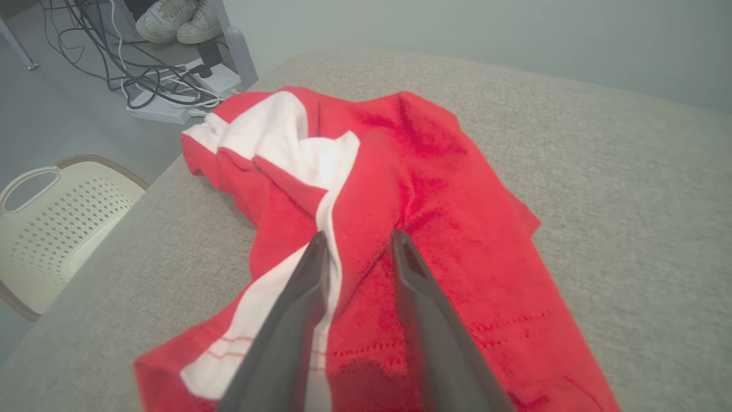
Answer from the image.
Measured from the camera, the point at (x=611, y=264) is 5.1 inches away.
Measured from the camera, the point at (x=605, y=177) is 6.4 inches away.
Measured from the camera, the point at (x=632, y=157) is 6.8 inches away.
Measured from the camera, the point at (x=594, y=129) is 7.5 inches away.
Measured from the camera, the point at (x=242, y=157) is 5.5 inches away.
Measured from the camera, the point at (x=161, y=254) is 6.1 inches away.
